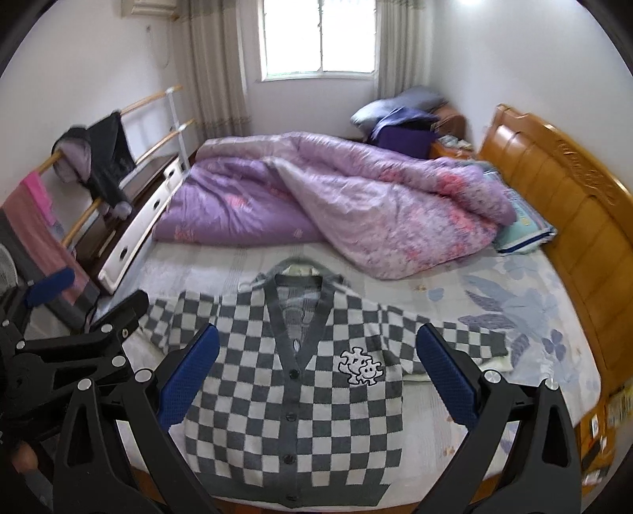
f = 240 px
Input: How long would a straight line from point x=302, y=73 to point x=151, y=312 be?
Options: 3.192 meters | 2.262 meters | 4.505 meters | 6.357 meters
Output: 3.192 meters
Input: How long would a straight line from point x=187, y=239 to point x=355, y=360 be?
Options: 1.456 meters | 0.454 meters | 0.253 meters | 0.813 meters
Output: 0.813 meters
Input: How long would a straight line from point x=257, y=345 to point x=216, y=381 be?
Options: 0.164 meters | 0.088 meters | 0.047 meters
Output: 0.164 meters
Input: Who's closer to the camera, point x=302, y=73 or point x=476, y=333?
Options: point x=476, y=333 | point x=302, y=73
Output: point x=476, y=333
